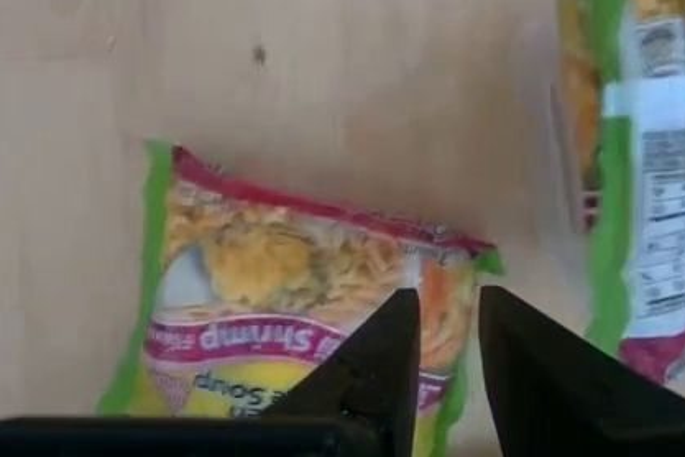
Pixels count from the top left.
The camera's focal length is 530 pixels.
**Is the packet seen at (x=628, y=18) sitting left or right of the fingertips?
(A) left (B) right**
(B) right

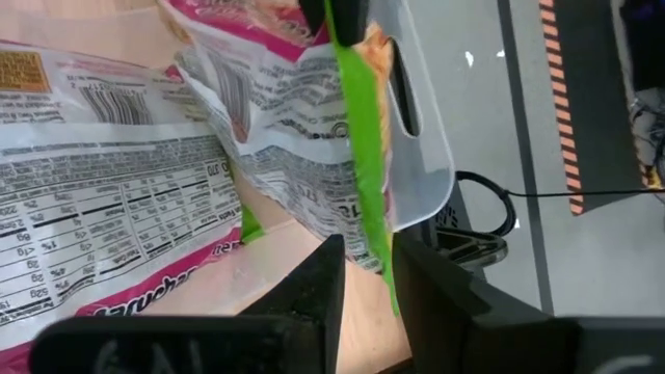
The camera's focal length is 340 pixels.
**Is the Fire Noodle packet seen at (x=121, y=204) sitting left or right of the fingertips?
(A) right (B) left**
(B) left

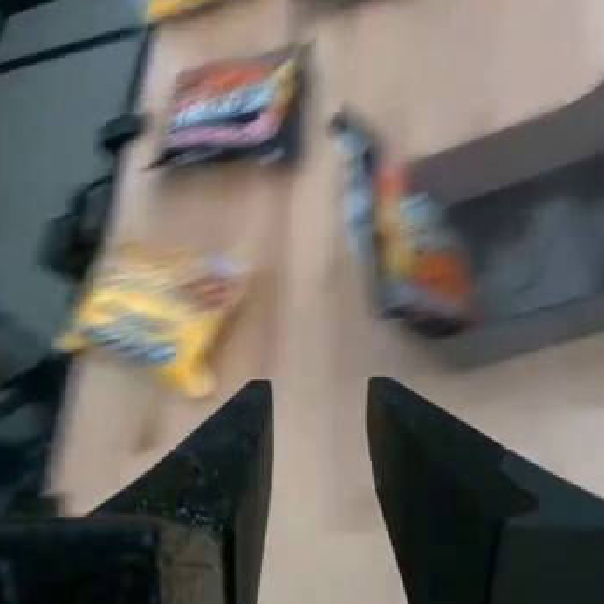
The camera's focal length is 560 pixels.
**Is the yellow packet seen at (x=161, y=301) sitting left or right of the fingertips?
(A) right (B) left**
(B) left

